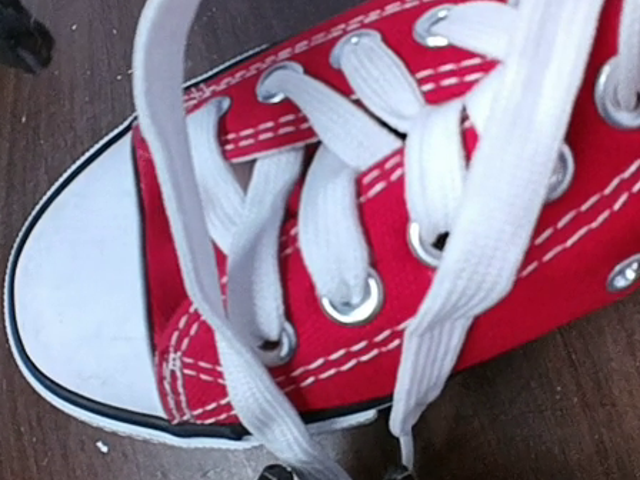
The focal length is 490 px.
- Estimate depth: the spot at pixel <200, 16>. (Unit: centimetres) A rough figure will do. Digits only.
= 16
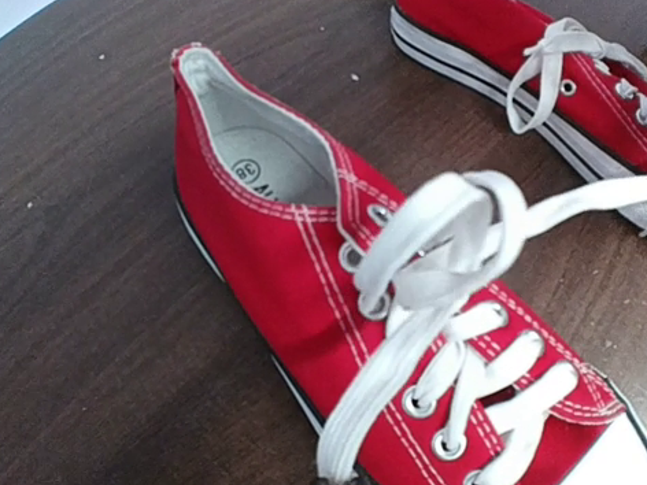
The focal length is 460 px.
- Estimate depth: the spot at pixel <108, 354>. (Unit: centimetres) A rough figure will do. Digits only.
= 19
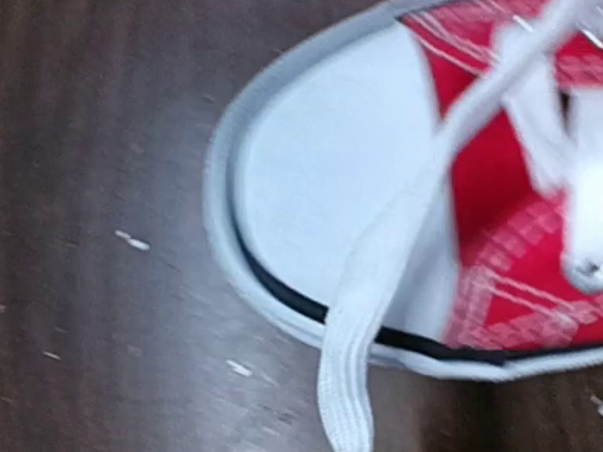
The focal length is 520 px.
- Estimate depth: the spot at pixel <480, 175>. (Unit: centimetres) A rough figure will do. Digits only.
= 9
